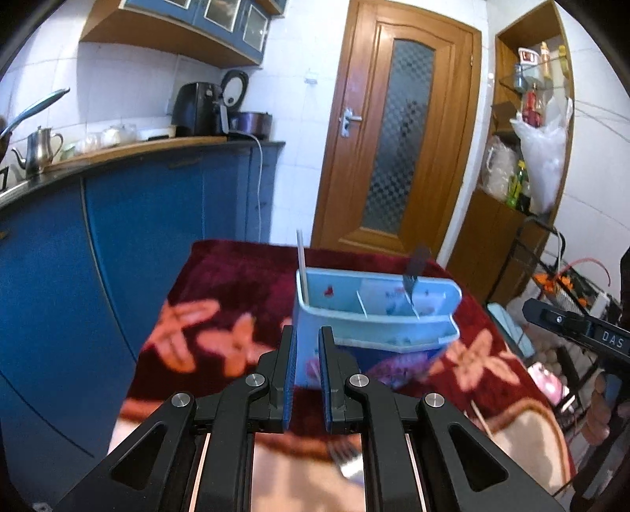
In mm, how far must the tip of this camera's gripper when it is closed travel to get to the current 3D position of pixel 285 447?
136

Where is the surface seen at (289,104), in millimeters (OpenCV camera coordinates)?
(-123, -1009, 1237)

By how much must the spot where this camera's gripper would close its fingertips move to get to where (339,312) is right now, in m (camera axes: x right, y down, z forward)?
(0.024, 0.000, 0.060)

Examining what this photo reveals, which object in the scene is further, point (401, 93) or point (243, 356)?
point (401, 93)

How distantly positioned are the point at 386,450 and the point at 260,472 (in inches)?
6.94

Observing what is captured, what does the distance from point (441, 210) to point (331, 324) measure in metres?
1.456

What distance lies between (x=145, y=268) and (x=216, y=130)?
717 millimetres

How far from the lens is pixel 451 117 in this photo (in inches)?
40.99

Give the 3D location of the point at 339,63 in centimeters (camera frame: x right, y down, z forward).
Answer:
(17.4, -120.1, 102.9)

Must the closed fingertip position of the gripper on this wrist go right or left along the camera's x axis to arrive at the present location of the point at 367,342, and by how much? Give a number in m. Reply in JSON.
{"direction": "right", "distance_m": 0.048}

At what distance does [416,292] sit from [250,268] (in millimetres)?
283

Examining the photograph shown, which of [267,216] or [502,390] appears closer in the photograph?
[502,390]

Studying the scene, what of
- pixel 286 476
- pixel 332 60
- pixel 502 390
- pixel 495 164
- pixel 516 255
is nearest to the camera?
pixel 286 476

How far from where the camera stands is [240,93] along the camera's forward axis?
3.841 feet

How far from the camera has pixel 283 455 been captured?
0.559 feet

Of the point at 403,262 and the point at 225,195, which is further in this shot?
the point at 225,195

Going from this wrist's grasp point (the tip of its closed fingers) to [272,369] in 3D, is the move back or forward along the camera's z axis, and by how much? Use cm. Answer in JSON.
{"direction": "back", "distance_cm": 4.2}

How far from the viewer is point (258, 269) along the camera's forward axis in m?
0.426

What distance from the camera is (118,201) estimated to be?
43.3 cm

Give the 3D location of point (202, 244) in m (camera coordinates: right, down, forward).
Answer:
(-0.226, -0.053, 0.478)

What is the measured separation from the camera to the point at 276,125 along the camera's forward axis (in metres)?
1.321

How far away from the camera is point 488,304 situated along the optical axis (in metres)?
0.546

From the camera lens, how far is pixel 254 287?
1.244ft

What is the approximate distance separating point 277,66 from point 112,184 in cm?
131.0

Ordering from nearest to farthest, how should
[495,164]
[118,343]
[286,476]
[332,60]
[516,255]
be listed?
[286,476]
[516,255]
[118,343]
[495,164]
[332,60]

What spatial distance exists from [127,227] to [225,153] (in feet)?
1.703

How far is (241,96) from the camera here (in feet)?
3.909
